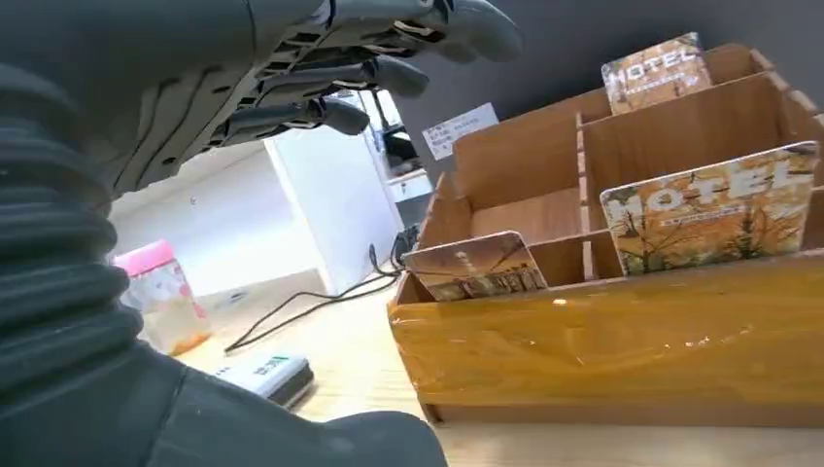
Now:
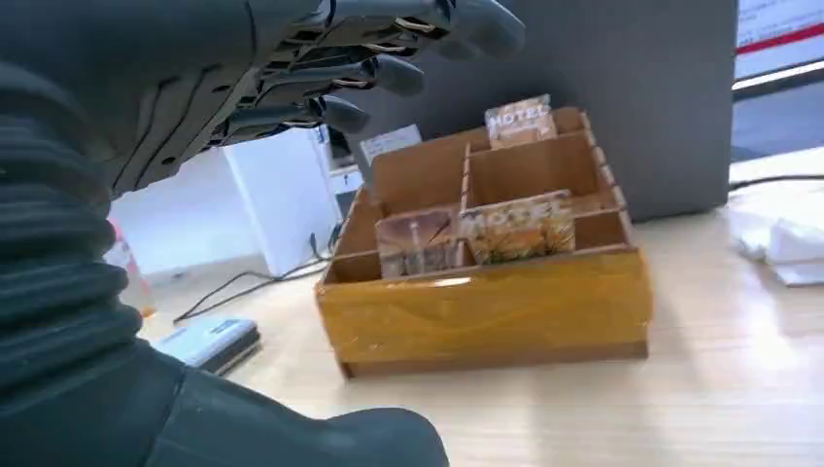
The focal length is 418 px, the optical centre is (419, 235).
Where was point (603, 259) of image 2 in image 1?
out of view
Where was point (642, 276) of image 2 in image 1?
out of view
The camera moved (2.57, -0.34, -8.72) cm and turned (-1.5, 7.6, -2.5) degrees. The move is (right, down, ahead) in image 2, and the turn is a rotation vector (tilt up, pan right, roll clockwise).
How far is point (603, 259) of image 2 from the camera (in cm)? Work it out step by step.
Match in image 1: out of view, so can't triangulate
Depth ≈ 22.5 cm
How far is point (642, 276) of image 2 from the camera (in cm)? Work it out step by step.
Match in image 1: out of view, so can't triangulate
Depth ≈ 22.5 cm
